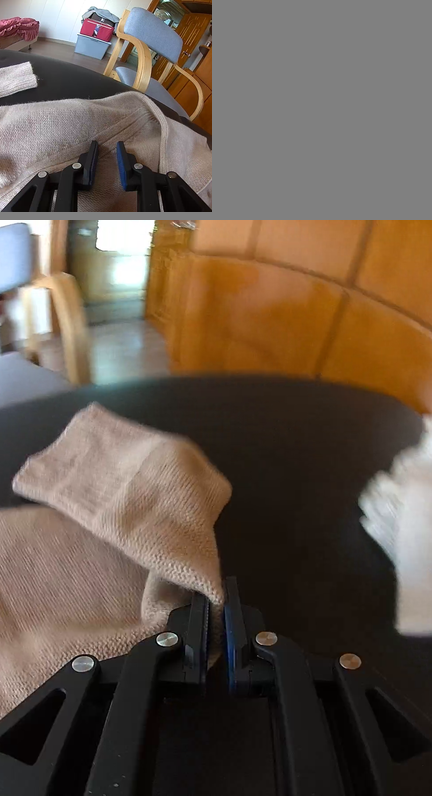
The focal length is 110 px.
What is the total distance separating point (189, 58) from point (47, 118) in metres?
2.252

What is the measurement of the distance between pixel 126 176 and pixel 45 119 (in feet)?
0.309

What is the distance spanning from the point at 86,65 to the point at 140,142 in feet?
5.541

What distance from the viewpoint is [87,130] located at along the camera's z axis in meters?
0.120

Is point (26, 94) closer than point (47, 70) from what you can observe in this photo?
Yes

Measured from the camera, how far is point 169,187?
51mm

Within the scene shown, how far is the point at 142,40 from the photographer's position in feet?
1.901

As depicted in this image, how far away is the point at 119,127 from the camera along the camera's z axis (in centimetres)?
13.9

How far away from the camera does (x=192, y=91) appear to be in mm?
1134

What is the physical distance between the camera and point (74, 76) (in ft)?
0.744

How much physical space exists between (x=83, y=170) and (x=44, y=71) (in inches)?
8.24

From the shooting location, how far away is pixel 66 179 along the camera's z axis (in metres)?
0.057

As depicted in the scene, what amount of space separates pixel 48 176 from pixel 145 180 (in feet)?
0.212

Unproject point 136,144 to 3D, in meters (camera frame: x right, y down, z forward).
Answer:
(0.037, 0.048, 0.131)

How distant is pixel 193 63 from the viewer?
147.8cm

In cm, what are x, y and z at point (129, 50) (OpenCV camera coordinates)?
(50.3, -122.6, 224.1)

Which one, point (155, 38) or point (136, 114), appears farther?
point (155, 38)

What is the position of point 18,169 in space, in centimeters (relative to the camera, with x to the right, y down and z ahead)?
(-8.4, 5.8, 7.2)

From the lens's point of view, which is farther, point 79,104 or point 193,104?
point 193,104

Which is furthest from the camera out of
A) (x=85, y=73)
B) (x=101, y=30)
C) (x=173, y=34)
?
(x=101, y=30)

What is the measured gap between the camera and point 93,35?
166.8 cm

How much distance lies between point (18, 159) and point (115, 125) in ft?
0.386

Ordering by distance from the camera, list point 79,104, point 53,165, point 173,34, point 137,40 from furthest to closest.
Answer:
point 173,34 → point 137,40 → point 79,104 → point 53,165
